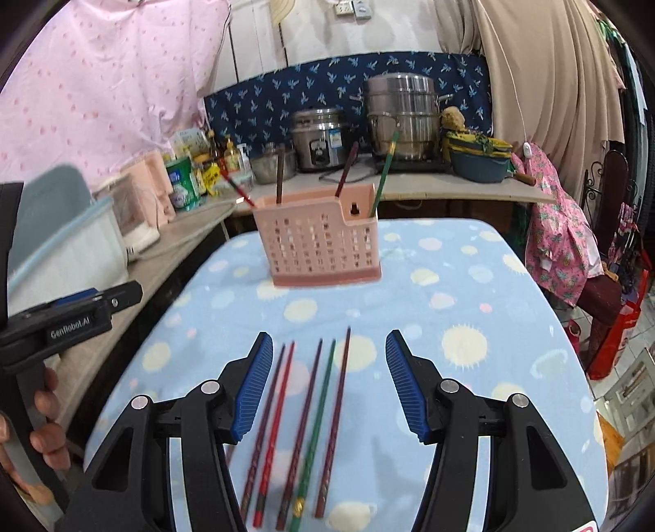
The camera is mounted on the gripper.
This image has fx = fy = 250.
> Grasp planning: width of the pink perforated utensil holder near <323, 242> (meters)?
Approximately 0.182 meters.
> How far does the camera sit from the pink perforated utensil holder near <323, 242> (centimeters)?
Estimated at 37.2 centimeters.
